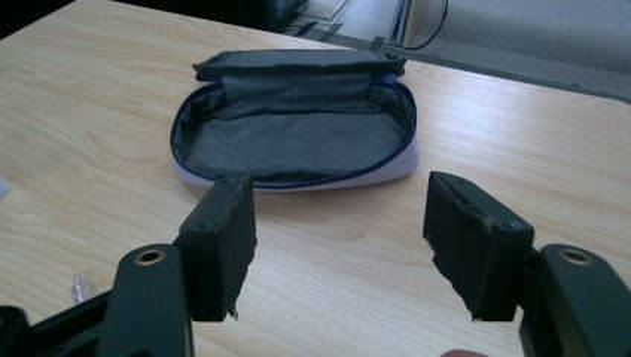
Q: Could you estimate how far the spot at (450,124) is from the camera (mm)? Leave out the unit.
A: 321
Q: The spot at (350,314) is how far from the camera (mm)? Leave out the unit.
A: 219
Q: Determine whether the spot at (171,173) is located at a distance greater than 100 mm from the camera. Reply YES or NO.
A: YES
